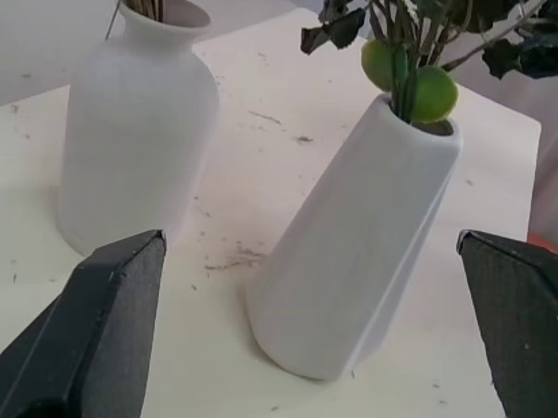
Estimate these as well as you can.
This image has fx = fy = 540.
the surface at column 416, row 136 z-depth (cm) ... 21.8
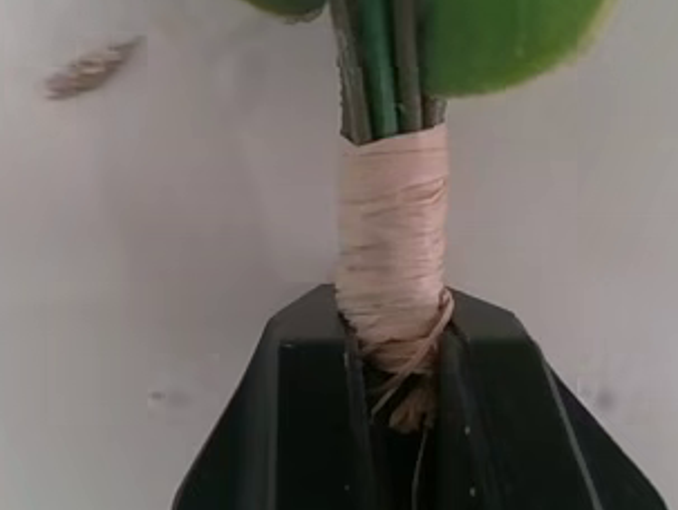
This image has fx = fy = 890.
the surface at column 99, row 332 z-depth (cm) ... 10.5
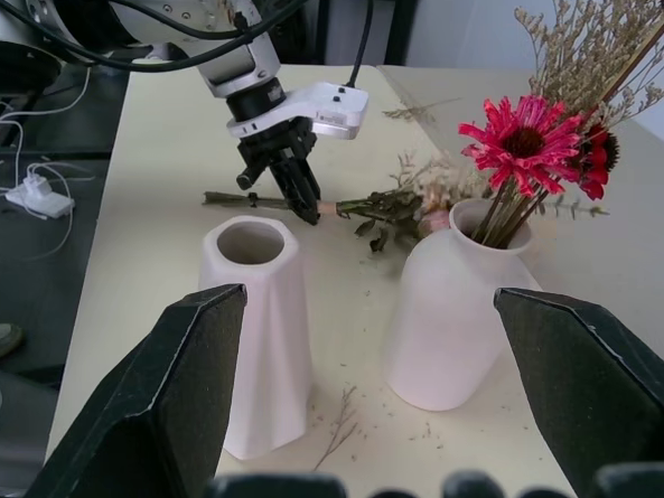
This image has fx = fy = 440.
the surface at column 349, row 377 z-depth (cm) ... 32.0
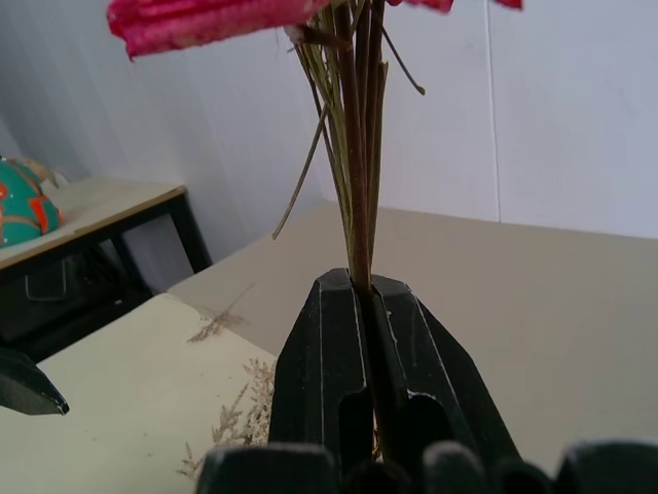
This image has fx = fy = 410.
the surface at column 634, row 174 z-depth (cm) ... 45.9
